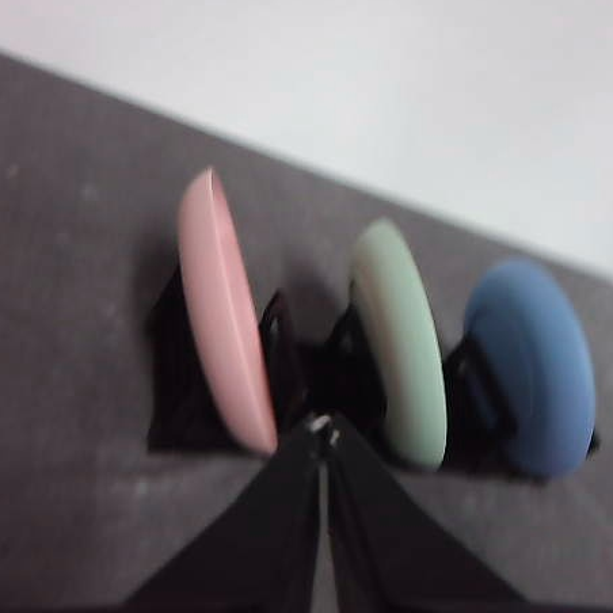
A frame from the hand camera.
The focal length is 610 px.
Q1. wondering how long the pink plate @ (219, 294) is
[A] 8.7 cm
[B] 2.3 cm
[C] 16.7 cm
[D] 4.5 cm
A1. C

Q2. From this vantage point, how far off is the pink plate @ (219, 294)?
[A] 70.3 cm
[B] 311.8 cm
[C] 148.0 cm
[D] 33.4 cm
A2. D

